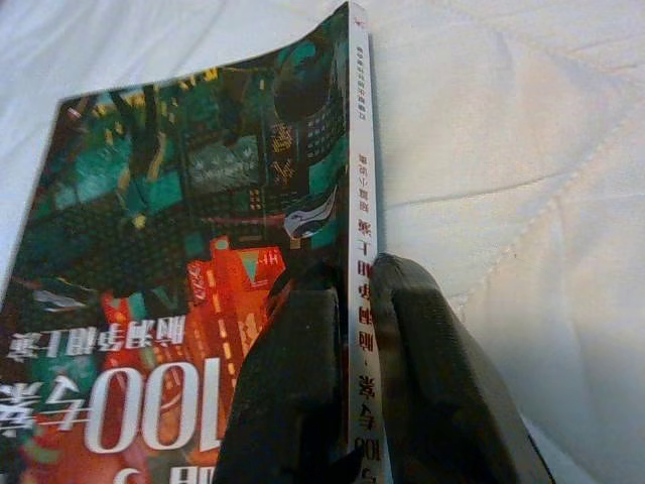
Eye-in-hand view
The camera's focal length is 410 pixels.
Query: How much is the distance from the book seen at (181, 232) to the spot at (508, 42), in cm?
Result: It's about 13.3 centimeters.
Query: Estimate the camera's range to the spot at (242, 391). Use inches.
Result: Somewhere near 2.5 inches.
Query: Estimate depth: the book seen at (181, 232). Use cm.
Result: Depth: 14.8 centimeters.
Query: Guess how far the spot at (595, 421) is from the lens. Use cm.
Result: Roughly 8.7 centimeters from the viewpoint.
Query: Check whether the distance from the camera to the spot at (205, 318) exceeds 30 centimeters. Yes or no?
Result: No
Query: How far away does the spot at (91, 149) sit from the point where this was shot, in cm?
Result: Its depth is about 18.3 centimeters.
